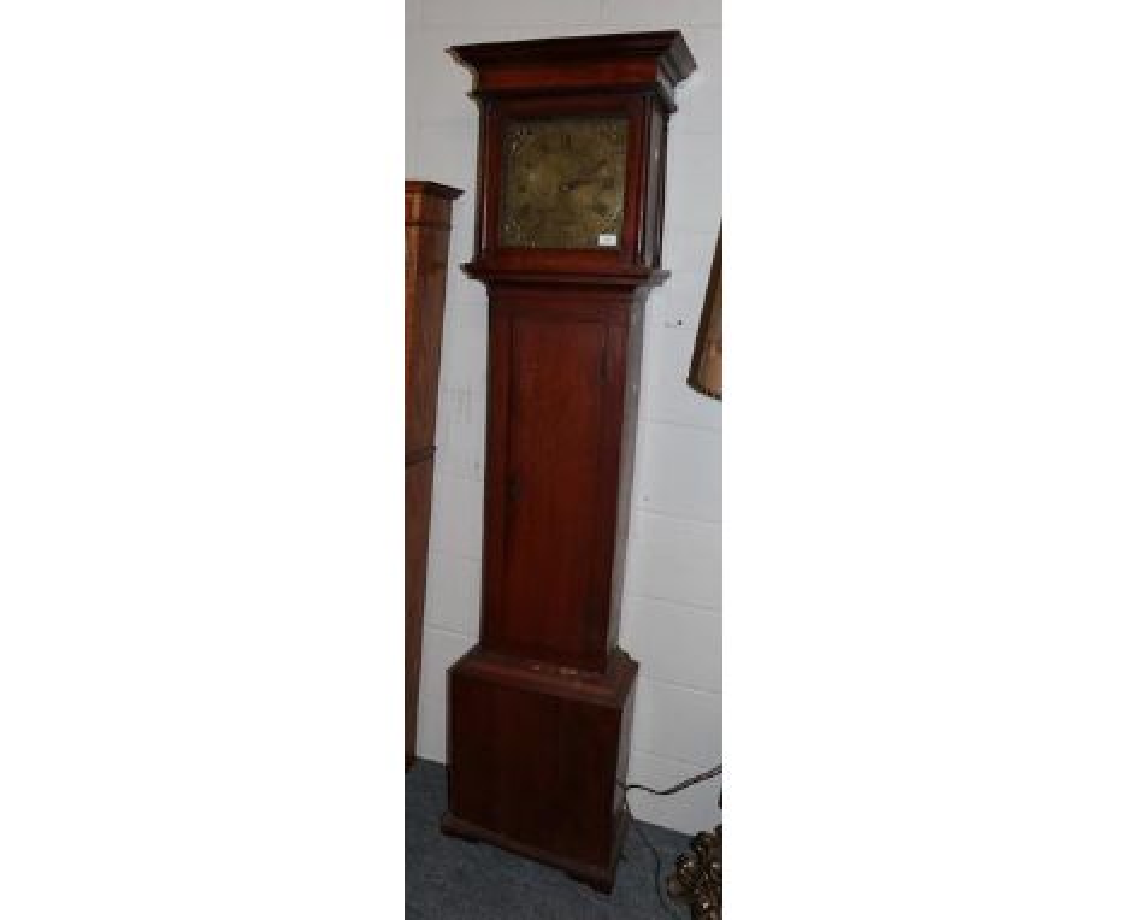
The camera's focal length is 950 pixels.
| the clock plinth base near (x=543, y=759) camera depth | 230 centimetres |
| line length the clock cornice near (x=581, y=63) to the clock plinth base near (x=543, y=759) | 159 centimetres |
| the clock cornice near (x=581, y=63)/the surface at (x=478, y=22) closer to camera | The clock cornice near (x=581, y=63) |
